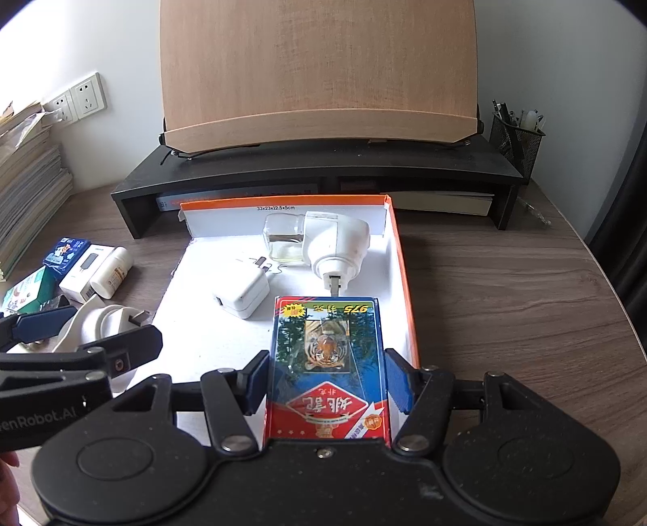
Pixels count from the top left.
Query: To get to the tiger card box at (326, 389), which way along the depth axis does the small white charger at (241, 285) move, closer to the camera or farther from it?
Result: Closer.
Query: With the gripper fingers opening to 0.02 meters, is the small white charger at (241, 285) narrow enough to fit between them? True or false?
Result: False.
